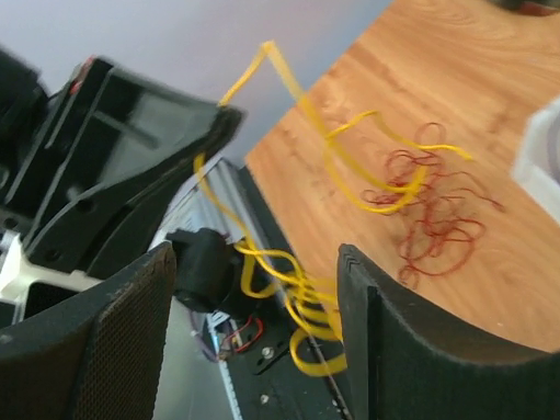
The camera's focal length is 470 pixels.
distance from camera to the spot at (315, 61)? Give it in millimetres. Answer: The camera is 796 millimetres from the spot at (315, 61).
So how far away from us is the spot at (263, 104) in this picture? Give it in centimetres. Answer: Depth: 80.9 centimetres.
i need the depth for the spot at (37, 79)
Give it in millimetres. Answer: Depth: 278 millimetres.
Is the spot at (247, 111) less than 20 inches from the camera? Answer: no
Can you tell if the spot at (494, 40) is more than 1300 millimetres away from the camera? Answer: no
